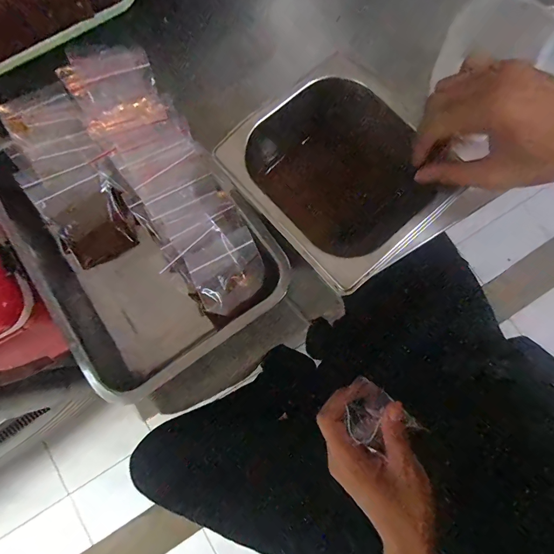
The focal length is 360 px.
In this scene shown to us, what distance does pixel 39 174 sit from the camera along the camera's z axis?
1.196ft

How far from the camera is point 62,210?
36.9cm

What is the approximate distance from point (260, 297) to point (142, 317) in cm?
13.5

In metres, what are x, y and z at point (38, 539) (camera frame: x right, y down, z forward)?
(-0.812, 0.893, 1.218)

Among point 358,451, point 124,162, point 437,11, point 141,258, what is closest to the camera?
point 358,451

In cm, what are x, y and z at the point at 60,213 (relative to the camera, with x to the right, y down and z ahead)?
(-22.3, -6.5, 36.8)

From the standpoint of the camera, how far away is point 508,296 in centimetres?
132.4

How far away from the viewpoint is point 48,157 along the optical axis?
363 mm

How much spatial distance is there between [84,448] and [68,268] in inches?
48.70

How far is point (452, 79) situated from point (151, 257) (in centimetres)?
32.8

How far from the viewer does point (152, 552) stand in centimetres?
159.5

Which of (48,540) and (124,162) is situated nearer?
(124,162)

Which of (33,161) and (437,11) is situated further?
(437,11)

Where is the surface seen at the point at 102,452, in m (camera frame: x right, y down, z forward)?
(-0.659, 0.661, 1.349)

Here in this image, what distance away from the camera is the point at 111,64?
1.221ft

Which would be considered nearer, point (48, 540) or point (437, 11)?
point (437, 11)

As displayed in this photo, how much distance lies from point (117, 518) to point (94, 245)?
123.1cm

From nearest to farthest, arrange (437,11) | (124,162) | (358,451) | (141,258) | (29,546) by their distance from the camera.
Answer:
(358,451)
(124,162)
(141,258)
(437,11)
(29,546)

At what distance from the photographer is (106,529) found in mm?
1149

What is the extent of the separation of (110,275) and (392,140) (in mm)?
306

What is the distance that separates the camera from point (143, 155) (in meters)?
0.351

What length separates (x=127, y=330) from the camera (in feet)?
1.213

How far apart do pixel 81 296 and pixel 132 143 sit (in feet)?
0.523
